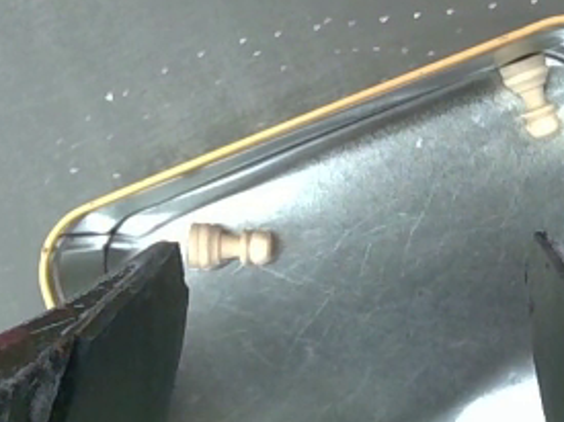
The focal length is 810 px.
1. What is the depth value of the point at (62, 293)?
Roughly 243 millimeters.
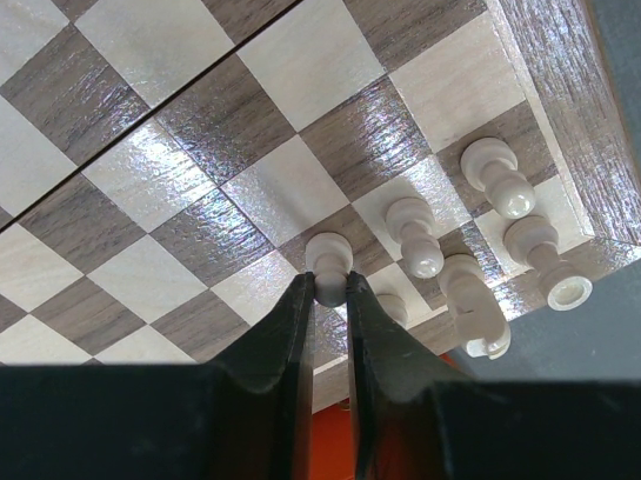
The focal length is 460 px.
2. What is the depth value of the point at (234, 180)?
Roughly 144 millimeters.
